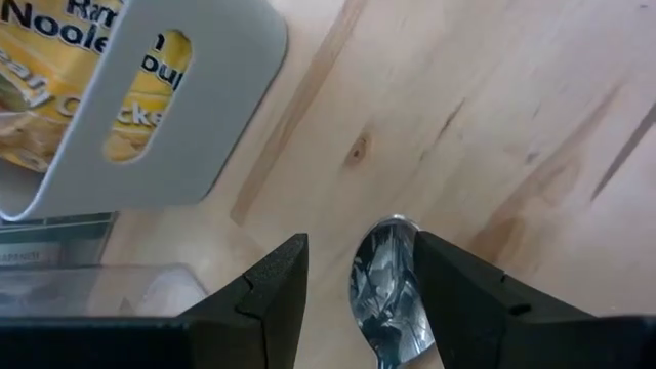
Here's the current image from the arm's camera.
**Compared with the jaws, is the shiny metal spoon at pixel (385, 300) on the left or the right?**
right

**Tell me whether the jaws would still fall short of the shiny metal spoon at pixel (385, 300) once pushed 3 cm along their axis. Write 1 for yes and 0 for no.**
0

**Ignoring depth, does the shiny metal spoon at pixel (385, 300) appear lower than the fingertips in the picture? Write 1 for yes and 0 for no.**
1

